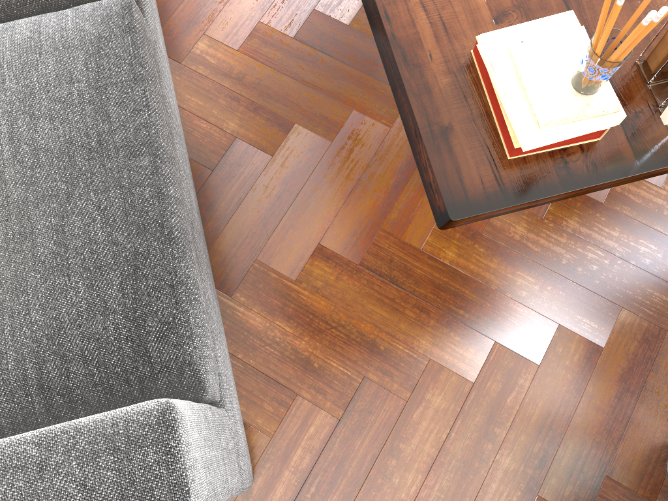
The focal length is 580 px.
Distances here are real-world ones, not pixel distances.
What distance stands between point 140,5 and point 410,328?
3.91 feet

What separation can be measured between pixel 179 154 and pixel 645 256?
137 centimetres

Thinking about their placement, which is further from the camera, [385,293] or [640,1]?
[385,293]

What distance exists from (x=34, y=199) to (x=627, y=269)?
5.20ft

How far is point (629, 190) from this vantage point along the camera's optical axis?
68.7 inches

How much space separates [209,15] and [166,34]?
158 millimetres

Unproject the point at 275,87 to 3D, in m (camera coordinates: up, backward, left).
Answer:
(0.56, -1.86, 0.19)

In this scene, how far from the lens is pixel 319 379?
5.22 ft

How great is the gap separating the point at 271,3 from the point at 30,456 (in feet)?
5.24

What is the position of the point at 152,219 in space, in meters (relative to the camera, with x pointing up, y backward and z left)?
(0.10, -1.34, 0.42)

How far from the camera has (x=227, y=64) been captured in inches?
74.4

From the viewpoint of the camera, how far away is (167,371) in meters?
1.24

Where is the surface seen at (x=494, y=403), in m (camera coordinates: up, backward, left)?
(-0.38, -1.57, -0.44)

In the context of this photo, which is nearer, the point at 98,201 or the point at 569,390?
the point at 98,201

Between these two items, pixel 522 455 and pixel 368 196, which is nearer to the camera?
pixel 522 455

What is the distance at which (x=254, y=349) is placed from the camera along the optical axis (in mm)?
1617

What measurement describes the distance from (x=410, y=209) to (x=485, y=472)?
2.50ft

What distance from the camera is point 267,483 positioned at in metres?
1.52

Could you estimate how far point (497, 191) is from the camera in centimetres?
94

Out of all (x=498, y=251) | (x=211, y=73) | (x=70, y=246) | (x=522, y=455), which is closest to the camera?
(x=70, y=246)

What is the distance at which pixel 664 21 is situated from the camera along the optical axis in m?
1.03

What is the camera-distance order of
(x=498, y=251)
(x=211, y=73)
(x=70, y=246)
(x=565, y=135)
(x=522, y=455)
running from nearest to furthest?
(x=565, y=135) < (x=70, y=246) < (x=522, y=455) < (x=498, y=251) < (x=211, y=73)

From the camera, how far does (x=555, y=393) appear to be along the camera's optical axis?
157 centimetres
